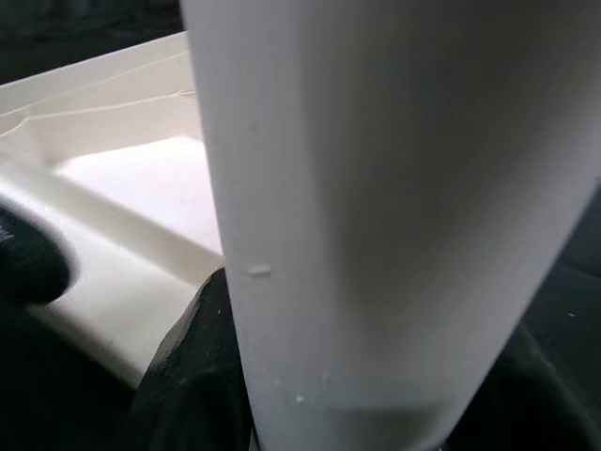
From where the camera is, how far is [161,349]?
61 mm

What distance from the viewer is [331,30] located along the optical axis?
44mm

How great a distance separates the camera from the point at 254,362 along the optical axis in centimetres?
6.0

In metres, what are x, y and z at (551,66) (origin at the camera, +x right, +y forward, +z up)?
(0.031, 0.046, 0.019)

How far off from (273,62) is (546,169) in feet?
0.136

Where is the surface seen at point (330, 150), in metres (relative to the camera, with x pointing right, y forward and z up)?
(0.004, 0.050, 0.009)

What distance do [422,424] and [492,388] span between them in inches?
0.49

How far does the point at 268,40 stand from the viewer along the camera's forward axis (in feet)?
0.156

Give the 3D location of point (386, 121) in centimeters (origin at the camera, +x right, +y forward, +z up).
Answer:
(1.0, 4.7, 1.2)

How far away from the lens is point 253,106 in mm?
53

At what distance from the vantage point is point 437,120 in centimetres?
4.6

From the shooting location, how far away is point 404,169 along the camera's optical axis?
0.049m

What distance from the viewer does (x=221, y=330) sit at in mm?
61

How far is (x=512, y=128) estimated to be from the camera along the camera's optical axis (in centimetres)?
4.9

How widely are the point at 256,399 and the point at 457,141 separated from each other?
0.163 ft
